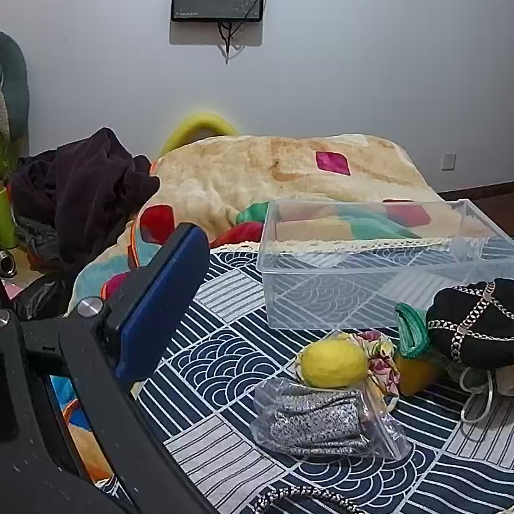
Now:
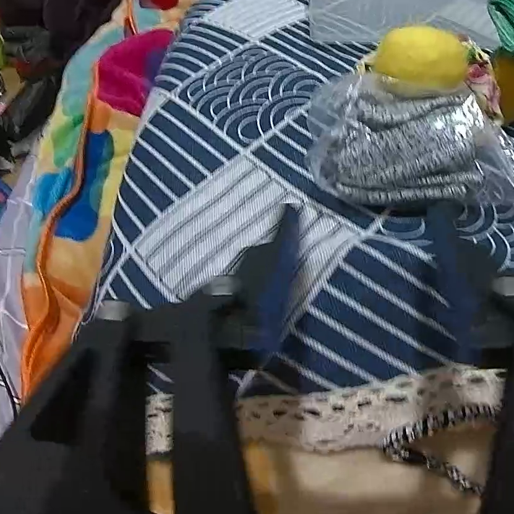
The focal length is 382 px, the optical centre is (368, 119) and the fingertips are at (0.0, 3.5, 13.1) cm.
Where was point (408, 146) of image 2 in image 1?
[314, 424]
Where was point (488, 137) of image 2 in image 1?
[370, 419]
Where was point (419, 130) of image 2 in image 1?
[321, 415]
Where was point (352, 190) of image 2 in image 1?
[280, 445]
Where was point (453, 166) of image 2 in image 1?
[344, 437]
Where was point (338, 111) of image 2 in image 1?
[273, 397]
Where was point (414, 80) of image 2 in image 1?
[322, 381]
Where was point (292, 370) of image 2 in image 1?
out of view
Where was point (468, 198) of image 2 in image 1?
[360, 453]
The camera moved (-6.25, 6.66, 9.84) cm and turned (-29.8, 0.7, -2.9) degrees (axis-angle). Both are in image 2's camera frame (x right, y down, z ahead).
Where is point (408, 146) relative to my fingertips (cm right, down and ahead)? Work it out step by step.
Same point in image 1: (314, 424)
Lens distortion: too large to triangulate
Depth ≈ 16.1 cm
Right of the camera = (x - centre x) * depth / focal length = (408 - 368) * 16.1 / 382 = 1.7 cm
Down from the camera = (y - centre y) * depth / focal length = (146 - 119) * 16.1 / 382 = 1.1 cm
Offset = (right, down, depth) - fingertips = (1.7, 1.1, 16.1) - (0.0, 3.5, 13.1) = (1.7, -2.4, 3.0) cm
Between the fingers? no
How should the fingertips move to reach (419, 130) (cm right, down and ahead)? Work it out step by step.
Same point in image 1: (321, 415)
Lens distortion: too large to triangulate
Depth ≈ 16.3 cm
Right of the camera = (x - centre x) * depth / focal length = (419 - 368) * 16.3 / 382 = 2.2 cm
Down from the camera = (y - centre y) * depth / focal length = (130 - 119) * 16.3 / 382 = 0.5 cm
Offset = (right, down, depth) - fingertips = (2.2, 0.5, 16.3) - (0.0, 3.5, 13.1) = (2.2, -3.0, 3.2) cm
Between the fingers? no
